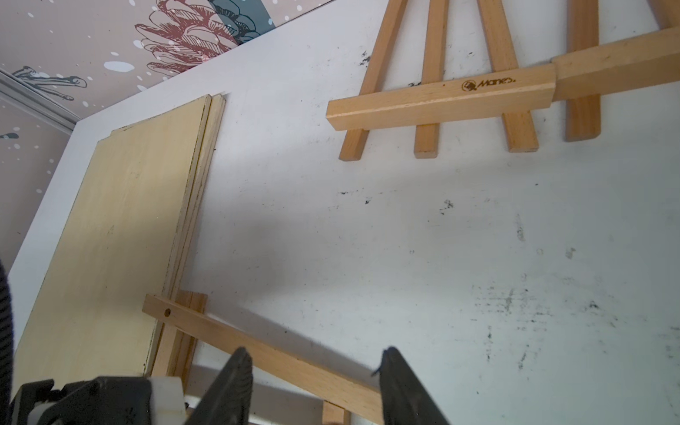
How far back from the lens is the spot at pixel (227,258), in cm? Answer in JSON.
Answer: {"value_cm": 34.6}
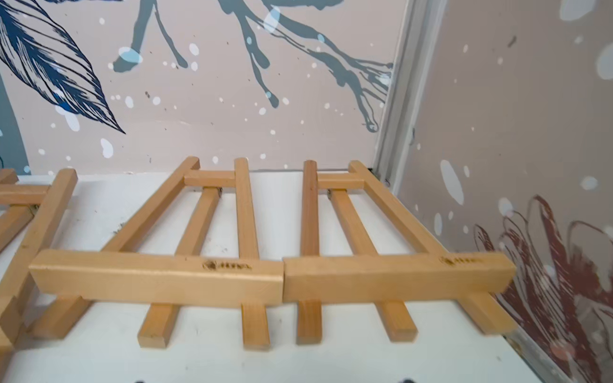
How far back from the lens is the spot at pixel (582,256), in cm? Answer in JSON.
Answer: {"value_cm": 28.7}
